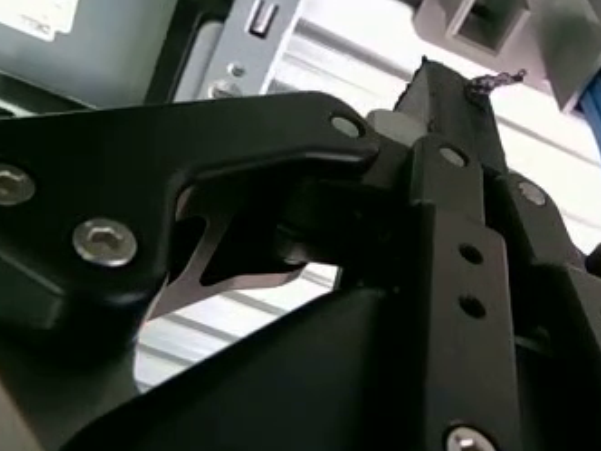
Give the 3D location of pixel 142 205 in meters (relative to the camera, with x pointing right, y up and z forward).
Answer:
(-0.018, 0.002, 0.084)

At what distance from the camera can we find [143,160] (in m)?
0.09

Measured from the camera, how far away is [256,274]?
0.363 feet

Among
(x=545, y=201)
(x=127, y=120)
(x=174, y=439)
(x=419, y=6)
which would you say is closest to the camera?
(x=174, y=439)

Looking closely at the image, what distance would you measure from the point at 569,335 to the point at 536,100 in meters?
0.32

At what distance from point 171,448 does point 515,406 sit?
0.03 m

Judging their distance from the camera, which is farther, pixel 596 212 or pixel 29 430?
pixel 596 212

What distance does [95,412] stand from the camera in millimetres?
75

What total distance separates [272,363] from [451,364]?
0.060ft

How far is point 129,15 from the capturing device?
0.21 metres

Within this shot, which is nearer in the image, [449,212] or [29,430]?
[29,430]

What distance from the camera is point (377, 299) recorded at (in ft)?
0.29

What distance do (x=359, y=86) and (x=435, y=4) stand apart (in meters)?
0.06

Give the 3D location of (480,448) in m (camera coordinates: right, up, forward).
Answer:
(0.017, -0.020, 0.066)

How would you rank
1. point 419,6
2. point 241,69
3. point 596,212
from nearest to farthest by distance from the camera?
point 241,69
point 419,6
point 596,212

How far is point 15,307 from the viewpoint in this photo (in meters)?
0.07

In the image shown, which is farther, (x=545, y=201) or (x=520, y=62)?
(x=520, y=62)

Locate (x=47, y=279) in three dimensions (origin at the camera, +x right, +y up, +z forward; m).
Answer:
(-0.024, -0.005, 0.072)

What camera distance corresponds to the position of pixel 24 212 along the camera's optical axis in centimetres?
7.7

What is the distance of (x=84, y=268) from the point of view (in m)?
0.07

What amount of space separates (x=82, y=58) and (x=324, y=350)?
172 millimetres

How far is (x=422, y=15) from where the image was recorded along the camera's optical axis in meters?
0.35

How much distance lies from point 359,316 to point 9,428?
3.8 centimetres
